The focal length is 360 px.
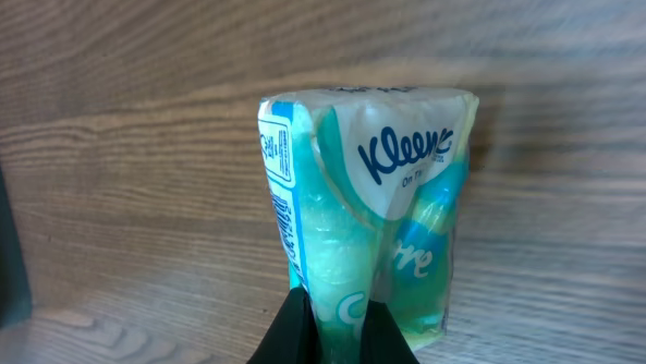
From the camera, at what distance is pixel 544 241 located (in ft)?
0.417

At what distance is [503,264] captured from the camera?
135 millimetres

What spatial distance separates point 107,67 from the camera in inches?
9.10

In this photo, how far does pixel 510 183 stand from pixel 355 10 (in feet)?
0.305

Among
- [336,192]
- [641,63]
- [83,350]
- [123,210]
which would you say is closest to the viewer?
[336,192]

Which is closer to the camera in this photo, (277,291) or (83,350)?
(277,291)

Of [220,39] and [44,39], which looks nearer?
[220,39]

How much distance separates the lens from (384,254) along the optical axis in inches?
3.45

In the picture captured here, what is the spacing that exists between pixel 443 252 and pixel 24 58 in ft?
1.112

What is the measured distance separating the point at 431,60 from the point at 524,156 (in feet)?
0.163

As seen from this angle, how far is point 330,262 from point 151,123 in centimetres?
18.6

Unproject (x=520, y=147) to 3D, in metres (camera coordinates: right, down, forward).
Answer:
(0.072, -0.012, 0.126)

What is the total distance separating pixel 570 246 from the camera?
0.404 feet

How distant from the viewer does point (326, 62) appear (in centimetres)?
15.7

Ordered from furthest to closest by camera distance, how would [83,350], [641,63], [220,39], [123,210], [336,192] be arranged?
[83,350] → [123,210] → [220,39] → [641,63] → [336,192]

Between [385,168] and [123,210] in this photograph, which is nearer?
[385,168]

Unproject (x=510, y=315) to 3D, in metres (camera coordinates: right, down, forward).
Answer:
(0.074, 0.053, 0.137)

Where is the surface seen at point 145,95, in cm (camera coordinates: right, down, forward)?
(-10.8, -5.3, 21.8)

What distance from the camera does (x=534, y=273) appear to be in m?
0.130

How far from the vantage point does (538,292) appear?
13.1 centimetres

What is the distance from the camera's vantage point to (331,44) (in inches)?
6.09

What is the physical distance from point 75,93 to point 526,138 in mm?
283

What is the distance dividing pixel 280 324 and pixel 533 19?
125 mm
